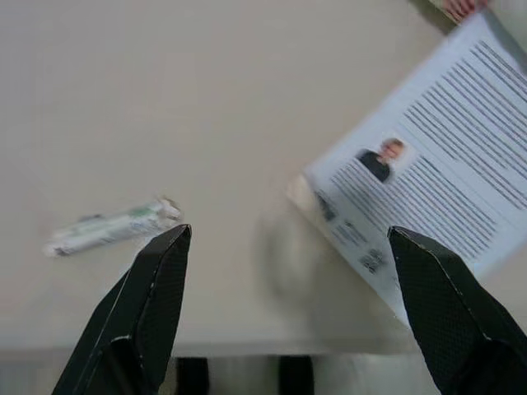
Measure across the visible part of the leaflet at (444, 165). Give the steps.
True span ≈ 14.5 cm
Edges: (385, 101), (519, 246)
Apparent span = √((519 - 385)² + (246 - 101)²) = 197 px
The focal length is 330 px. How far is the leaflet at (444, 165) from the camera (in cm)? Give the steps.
Distance from the camera = focal length · true span / apparent span = 330 · 14.5 / 197 = 24.3 cm
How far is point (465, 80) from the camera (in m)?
0.254
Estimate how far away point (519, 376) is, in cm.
6.1
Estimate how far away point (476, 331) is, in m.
0.067
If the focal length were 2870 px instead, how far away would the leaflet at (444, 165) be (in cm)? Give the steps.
Distance from the camera = focal length · true span / apparent span = 2870 · 14.5 / 197 = 211.2 cm
